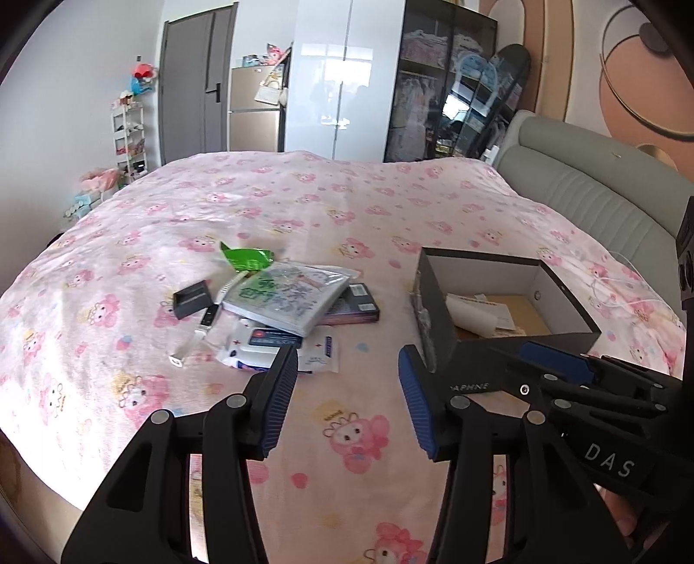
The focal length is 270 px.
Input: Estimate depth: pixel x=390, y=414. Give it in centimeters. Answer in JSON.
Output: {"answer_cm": 30}
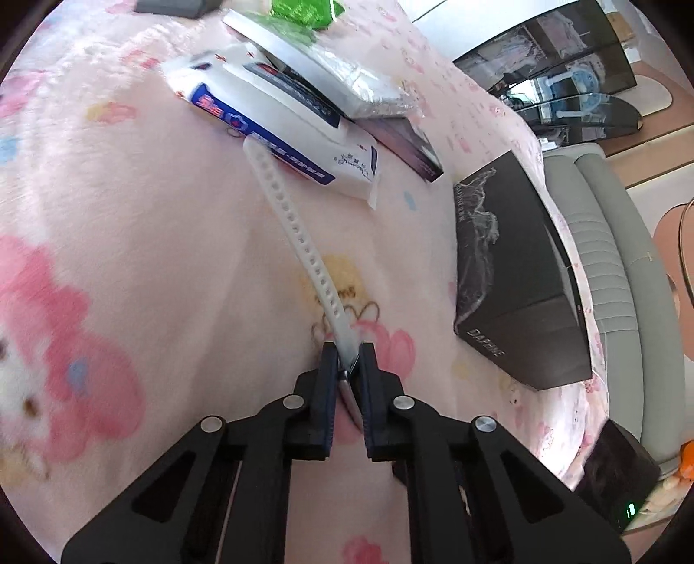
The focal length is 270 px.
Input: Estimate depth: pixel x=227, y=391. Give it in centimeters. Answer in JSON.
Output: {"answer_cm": 8}
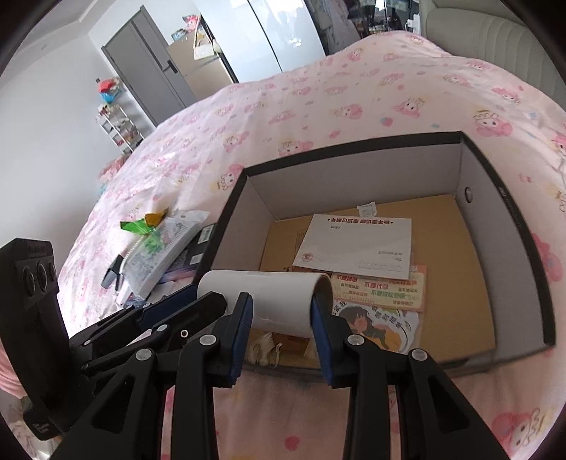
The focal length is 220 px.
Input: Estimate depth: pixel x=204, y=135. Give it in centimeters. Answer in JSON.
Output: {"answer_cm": 69}
